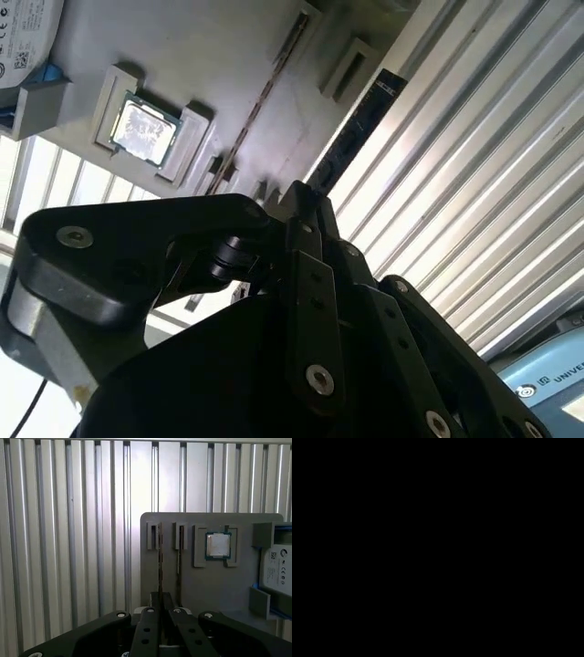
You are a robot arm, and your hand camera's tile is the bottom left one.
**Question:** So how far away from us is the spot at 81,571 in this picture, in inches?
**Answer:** Roughly 10.2 inches from the viewpoint.

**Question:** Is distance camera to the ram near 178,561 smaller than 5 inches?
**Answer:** No.

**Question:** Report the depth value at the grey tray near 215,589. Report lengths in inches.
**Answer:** I'd say 10.2 inches.

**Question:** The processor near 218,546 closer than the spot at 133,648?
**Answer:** No.

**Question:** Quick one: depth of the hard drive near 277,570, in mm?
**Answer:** Its depth is about 222 millimeters.

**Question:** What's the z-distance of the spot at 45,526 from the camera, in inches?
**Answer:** Maybe 9.9 inches.

